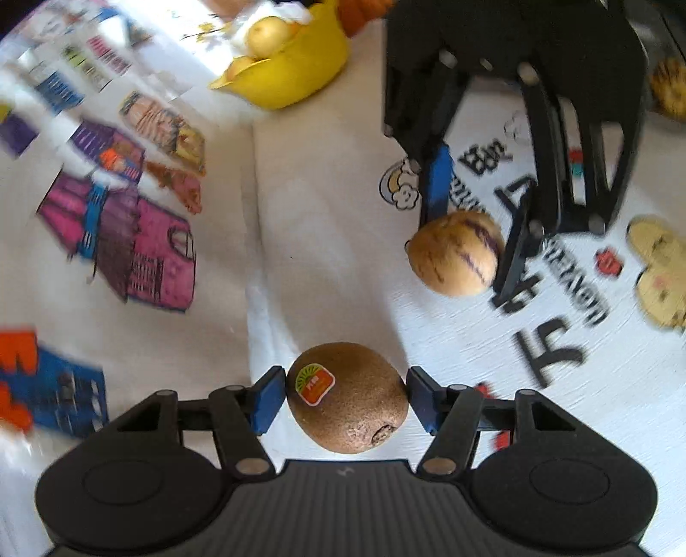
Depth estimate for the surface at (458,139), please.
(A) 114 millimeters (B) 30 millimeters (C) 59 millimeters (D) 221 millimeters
(D) 221 millimeters
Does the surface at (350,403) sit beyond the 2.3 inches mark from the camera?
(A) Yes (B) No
(A) Yes
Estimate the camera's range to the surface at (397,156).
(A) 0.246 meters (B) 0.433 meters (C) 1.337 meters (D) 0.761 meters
(A) 0.246 meters
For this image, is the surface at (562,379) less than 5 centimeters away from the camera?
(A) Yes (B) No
(B) No
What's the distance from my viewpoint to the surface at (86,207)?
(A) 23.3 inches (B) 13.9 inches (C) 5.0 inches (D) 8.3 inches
(C) 5.0 inches
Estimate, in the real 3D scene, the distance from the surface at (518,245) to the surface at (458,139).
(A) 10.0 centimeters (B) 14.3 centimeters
(B) 14.3 centimeters
